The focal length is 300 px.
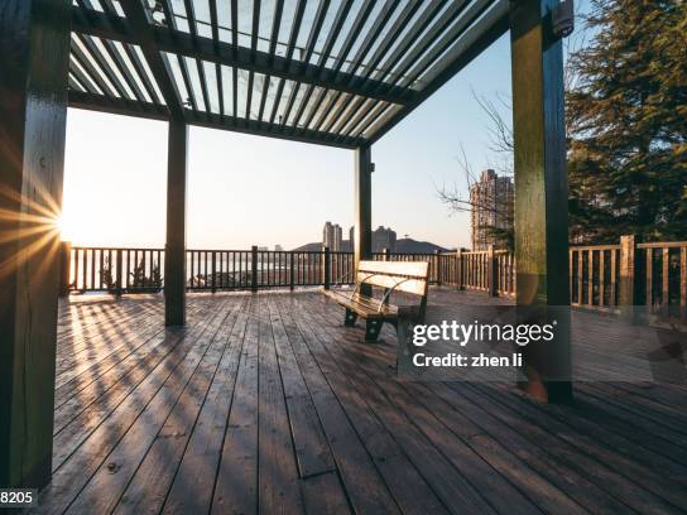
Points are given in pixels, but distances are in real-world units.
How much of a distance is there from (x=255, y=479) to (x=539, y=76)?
283 cm

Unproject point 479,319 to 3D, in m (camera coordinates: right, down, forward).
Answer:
(1.98, 0.93, 4.51)

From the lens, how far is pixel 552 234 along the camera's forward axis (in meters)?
2.08

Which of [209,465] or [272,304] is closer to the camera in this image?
[209,465]

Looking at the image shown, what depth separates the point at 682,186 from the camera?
6202 millimetres

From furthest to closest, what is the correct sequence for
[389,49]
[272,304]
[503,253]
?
[503,253], [272,304], [389,49]

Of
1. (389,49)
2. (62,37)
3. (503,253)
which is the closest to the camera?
(62,37)

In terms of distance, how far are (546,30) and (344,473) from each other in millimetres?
2917

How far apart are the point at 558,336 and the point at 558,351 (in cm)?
10

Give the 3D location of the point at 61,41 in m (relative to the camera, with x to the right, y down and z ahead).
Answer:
(-1.17, -0.90, 1.17)

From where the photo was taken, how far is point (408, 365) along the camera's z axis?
2594 millimetres

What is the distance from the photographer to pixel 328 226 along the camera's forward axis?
5786cm

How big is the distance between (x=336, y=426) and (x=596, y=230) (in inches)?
306

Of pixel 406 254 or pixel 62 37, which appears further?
pixel 406 254

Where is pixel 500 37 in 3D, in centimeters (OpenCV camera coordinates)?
(164, -232, 324)

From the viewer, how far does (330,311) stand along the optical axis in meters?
5.33

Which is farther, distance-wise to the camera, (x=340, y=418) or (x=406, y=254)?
(x=406, y=254)

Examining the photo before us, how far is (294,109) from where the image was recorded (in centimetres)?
514

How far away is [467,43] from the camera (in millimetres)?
3386

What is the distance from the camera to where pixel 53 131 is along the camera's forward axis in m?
1.14

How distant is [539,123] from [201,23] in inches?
138

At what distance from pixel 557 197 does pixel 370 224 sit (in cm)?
438

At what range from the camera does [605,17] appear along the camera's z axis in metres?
7.24
